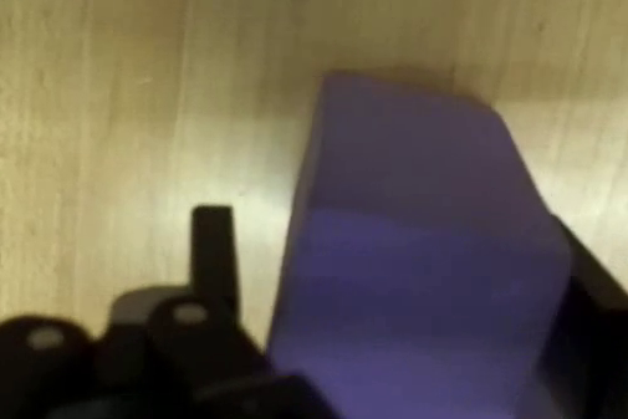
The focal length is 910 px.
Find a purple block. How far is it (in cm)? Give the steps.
Location: (425, 251)
Endpoints: (288, 238), (558, 301)
Size in the image = sqrt((558 - 288)^2 + (301 - 238)^2) = 277 px
True size: about 3.9 cm
Depth = focal length * true size / size in the image = 910 * 3.9 / 277 = 12.8 cm
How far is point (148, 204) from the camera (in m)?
0.220
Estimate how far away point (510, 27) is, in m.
0.193
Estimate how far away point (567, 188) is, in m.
0.202
